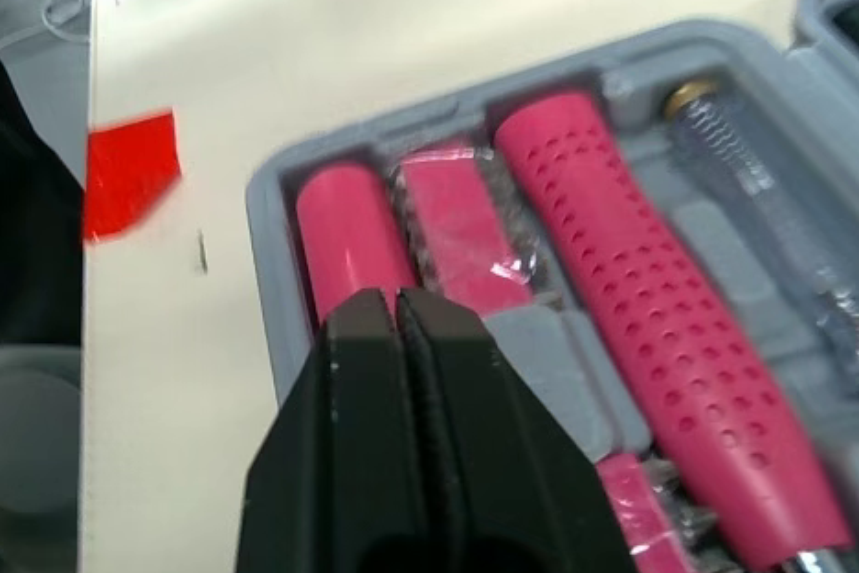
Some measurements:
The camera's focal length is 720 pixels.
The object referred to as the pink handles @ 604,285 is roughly 4 inches long.
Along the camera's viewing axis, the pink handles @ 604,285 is 5 inches out.
